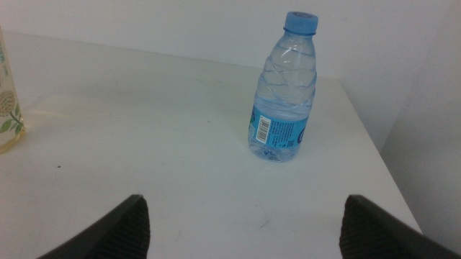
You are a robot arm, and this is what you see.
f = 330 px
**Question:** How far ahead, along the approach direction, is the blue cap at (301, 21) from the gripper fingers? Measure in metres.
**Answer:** 0.22 metres.

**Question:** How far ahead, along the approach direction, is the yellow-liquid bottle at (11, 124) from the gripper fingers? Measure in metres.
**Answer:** 0.23 metres.

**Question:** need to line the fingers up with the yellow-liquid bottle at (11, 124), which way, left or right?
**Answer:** Left.

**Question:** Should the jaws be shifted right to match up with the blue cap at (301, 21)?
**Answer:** Yes.

